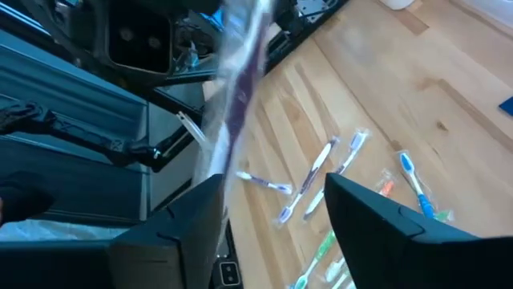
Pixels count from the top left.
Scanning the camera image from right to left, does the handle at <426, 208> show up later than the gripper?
no
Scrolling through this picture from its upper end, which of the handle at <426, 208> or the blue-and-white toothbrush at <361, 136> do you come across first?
the blue-and-white toothbrush
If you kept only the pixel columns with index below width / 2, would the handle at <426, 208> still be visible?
no
